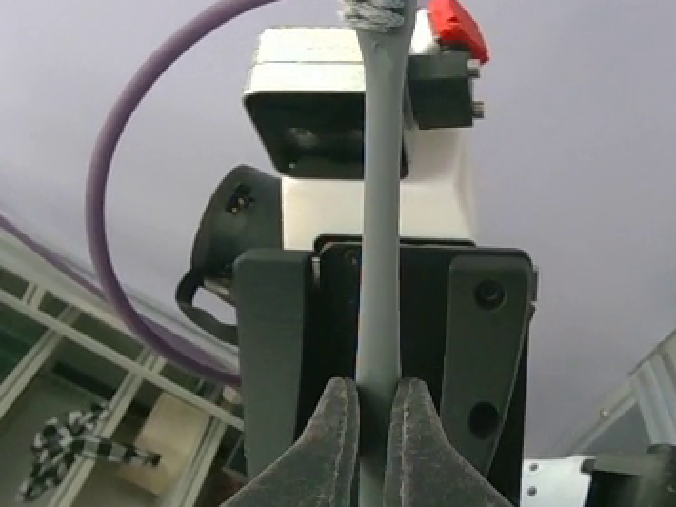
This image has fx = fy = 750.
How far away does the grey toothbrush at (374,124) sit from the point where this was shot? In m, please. Approx. 0.133 m.
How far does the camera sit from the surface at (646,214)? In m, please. Approx. 0.644 m.
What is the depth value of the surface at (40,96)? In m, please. Approx. 0.681 m.
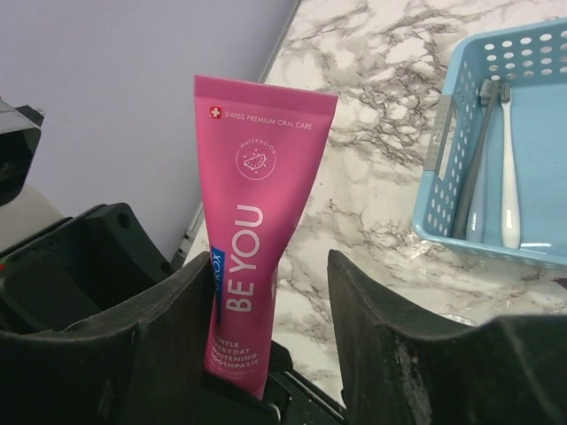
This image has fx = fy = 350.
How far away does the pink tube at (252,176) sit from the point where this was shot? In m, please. Approx. 0.117 m.
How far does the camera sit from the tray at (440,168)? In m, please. Approx. 0.326 m.
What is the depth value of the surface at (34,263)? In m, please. Approx. 0.124 m.
